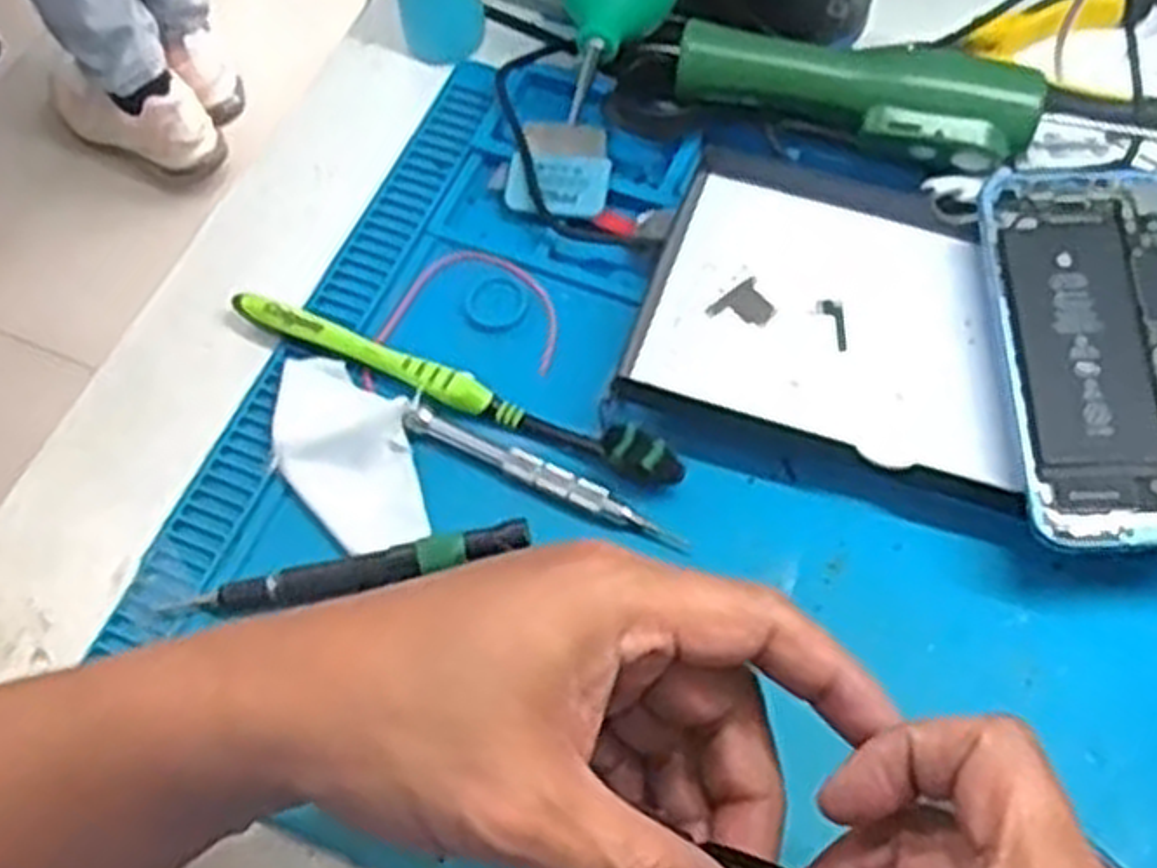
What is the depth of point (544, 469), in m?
0.441
